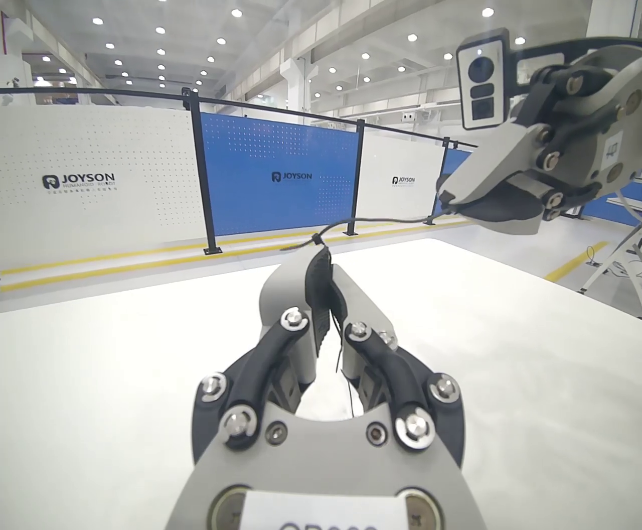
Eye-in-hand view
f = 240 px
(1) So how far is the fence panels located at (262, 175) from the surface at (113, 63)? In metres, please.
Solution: Best guess: 5.771 m.
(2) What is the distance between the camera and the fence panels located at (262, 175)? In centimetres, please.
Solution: It's 205.5 cm away.
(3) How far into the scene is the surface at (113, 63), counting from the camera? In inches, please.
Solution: Roughly 178.7 in.
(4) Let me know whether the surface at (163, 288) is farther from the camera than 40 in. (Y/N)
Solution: N
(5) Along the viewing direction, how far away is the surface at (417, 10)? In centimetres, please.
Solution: Roughly 381.9 cm from the viewpoint.
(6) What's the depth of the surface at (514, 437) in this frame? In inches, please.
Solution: I'd estimate 8.0 in.
